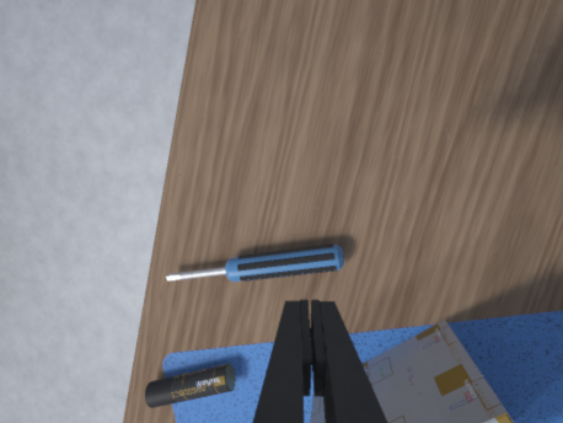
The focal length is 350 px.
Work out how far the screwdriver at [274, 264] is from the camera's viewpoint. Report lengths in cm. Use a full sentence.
From the lens, the screwdriver at [274, 264] is about 22.5 centimetres away.
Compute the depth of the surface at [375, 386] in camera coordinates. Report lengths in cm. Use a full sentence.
Looking through the camera, the surface at [375, 386] is about 21.0 centimetres away.
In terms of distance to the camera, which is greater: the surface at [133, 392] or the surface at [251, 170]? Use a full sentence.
Of the surface at [133, 392] and the surface at [251, 170], the more distant from the viewpoint is the surface at [133, 392].
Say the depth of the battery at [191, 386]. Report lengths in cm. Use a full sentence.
From where the picture was taken, the battery at [191, 386] is about 24.8 centimetres away.
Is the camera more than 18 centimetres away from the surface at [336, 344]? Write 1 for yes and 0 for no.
0
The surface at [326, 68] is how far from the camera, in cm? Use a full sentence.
From the viewpoint of this photo, the surface at [326, 68] is 21.9 centimetres away.
